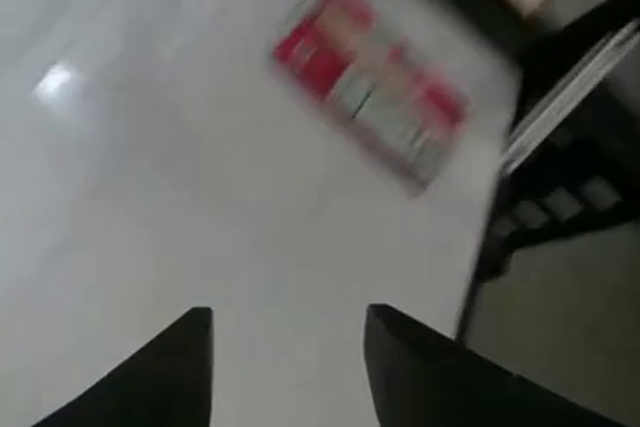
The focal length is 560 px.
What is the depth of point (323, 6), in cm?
46.3
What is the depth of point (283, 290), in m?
0.376
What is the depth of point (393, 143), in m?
0.442
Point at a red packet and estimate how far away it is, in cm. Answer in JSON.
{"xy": [344, 54], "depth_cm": 44.4}
